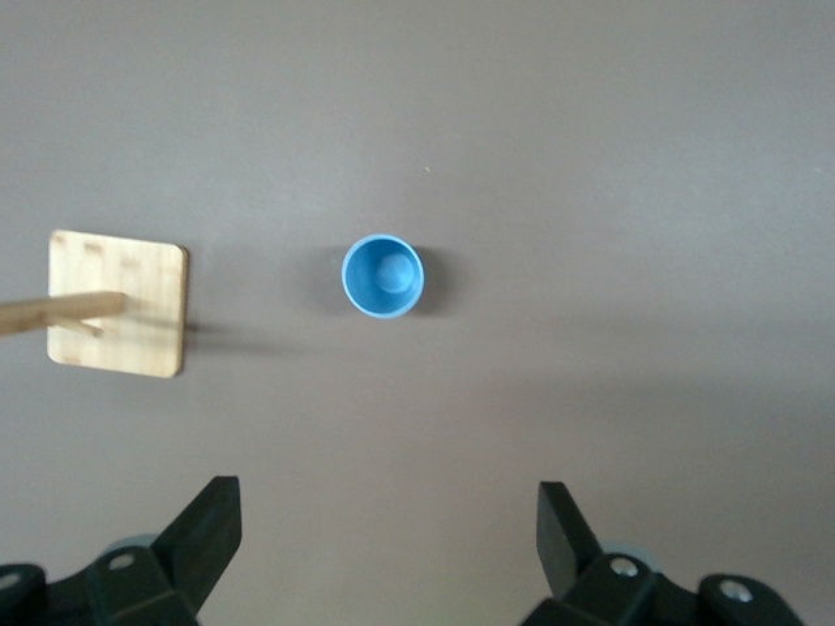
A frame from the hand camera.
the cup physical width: 86 mm
